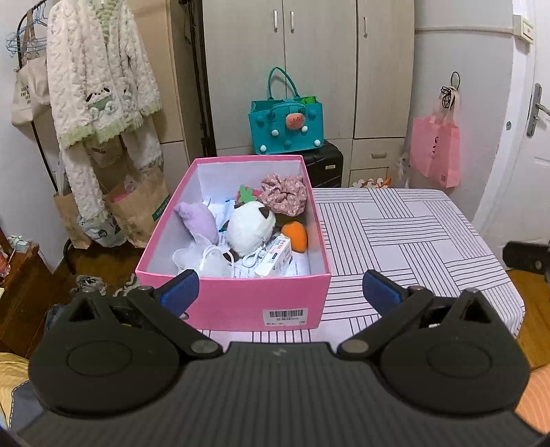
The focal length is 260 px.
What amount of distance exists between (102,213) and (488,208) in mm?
1565

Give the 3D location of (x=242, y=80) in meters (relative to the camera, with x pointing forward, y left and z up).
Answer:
(1.021, 0.157, 0.582)

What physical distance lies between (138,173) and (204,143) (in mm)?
432

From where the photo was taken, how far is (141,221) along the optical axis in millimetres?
1046

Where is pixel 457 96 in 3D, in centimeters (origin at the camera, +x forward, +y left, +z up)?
(81.3, -76.5, 49.7)

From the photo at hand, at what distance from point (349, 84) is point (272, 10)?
510 millimetres

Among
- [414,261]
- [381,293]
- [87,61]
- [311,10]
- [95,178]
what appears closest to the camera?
[381,293]

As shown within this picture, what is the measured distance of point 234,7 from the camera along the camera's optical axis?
2.682 ft

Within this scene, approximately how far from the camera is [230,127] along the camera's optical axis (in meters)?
1.135

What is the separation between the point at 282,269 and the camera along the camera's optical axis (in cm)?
37.0

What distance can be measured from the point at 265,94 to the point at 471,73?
91.9 cm

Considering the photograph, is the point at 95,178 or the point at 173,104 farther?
the point at 173,104

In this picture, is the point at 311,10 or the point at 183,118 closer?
the point at 311,10

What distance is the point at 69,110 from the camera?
1.843ft

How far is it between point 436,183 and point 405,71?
0.606m

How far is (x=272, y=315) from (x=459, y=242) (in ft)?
1.307

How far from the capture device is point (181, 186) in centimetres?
39.4

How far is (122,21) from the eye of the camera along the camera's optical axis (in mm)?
690

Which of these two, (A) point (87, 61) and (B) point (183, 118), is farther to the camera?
(B) point (183, 118)

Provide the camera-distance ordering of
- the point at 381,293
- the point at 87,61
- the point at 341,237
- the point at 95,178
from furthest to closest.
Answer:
the point at 95,178
the point at 87,61
the point at 341,237
the point at 381,293

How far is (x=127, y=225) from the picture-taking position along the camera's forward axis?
1.029m

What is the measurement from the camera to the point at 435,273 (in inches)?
14.25

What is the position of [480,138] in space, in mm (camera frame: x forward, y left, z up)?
(740, -790, 289)
